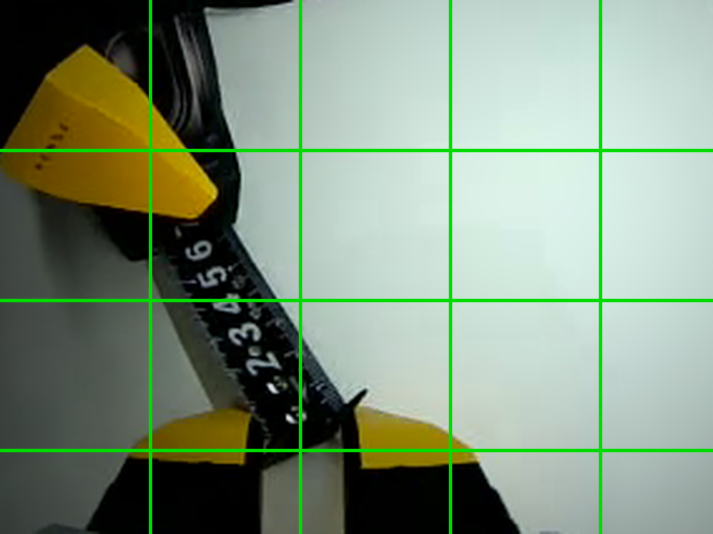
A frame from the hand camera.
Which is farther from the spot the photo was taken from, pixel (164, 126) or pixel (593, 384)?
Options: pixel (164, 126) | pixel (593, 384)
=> pixel (593, 384)
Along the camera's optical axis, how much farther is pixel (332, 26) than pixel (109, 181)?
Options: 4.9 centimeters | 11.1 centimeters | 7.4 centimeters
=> 11.1 centimeters
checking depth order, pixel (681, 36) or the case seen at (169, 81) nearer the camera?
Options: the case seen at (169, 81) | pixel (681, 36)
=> the case seen at (169, 81)
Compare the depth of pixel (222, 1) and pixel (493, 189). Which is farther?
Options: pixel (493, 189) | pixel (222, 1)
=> pixel (222, 1)
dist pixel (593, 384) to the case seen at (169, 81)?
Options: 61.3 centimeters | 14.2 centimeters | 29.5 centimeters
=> 14.2 centimeters
